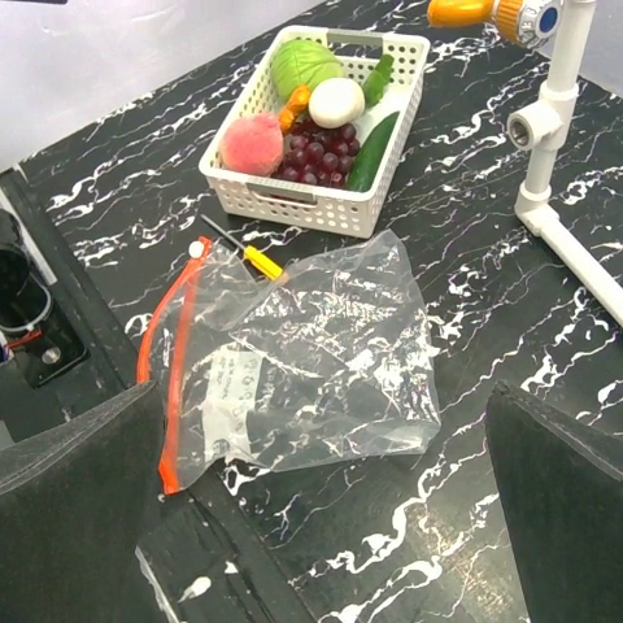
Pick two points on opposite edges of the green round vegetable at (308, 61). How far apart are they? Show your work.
Physical size ≈ 8.4 cm
Edges: (272, 77), (332, 52)
Size in the image = √((332 − 272)² + (77 − 52)²) = 65 px
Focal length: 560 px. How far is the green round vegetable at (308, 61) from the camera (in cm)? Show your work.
Depth = focal length × physical size ÷ size in the image = 560 × 8.4 ÷ 65 = 72.4 cm
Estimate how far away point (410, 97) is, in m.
0.675
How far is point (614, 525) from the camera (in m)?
0.081
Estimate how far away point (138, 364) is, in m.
0.599
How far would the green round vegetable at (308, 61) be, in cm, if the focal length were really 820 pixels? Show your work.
Depth = focal length × physical size ÷ size in the image = 820 × 8.4 ÷ 65 = 106.0 cm
